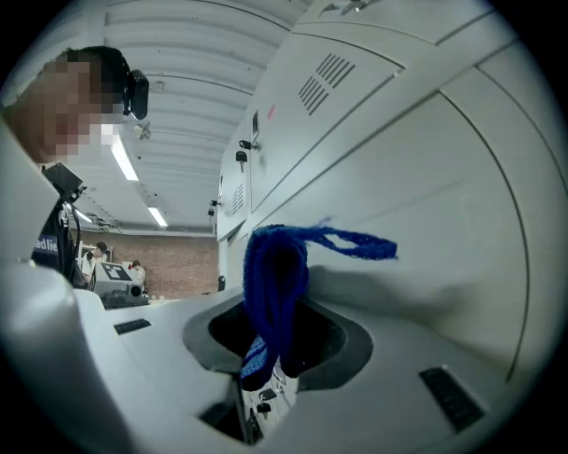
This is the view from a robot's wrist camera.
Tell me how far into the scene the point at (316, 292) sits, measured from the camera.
10.9 centimetres
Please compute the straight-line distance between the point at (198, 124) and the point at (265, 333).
195.1 centimetres
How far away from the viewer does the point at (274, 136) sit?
18.3 centimetres
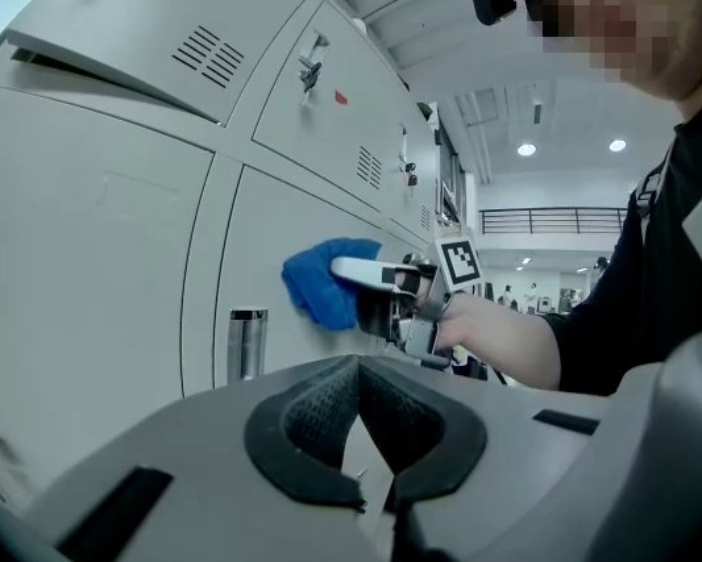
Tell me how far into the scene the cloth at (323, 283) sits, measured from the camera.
22.0 centimetres
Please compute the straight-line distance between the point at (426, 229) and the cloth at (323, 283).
45.5 centimetres
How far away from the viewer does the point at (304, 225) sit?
24.0 centimetres
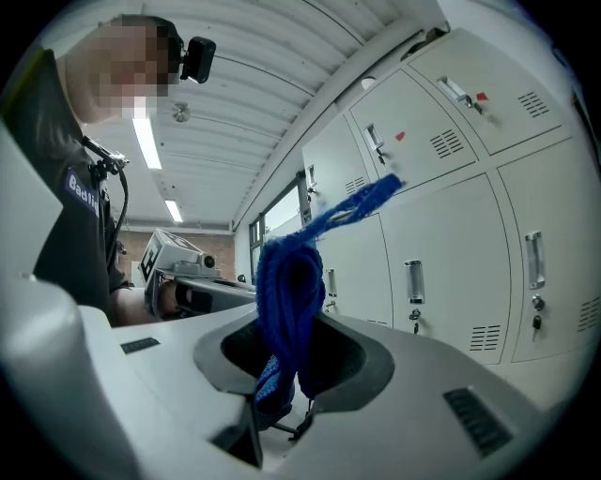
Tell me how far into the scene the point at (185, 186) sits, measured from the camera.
223.6 centimetres
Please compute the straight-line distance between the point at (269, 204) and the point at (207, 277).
314.9 centimetres
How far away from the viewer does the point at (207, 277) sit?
16.7 centimetres
